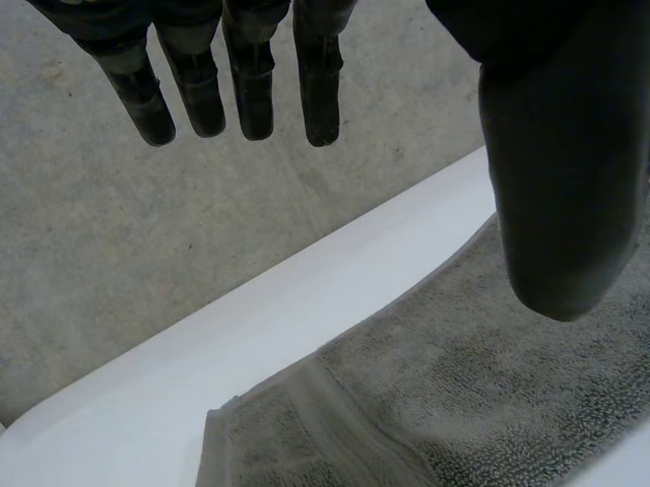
Say the depth of the surface at (110, 380). (in mm)
As far as I can tell, the surface at (110, 380) is 542mm from the camera.
The surface at (329, 242) — depth (mm)?
The camera is separated from the surface at (329, 242) by 682mm.
I need the actual distance from the surface at (425, 124) to the surface at (248, 202), not the on-screen one. (in mm)
The segment joining the surface at (425, 124) and the surface at (248, 202) has a length of 384mm.
Given 650mm, is the surface at (391, 298) nearer the camera than that? Write 1 for yes and 0 for no.
1
I'd like to know how much farther the surface at (425, 124) is than the surface at (248, 202) from where the camera is. (in mm)
From the viewpoint, the surface at (425, 124) is farther than the surface at (248, 202) by approximately 105mm.
Identify whichever of the surface at (118, 369) and the surface at (359, 201) lies farther from the camera.
Depth comparison of the surface at (118, 369) and the surface at (359, 201): the farther is the surface at (359, 201).
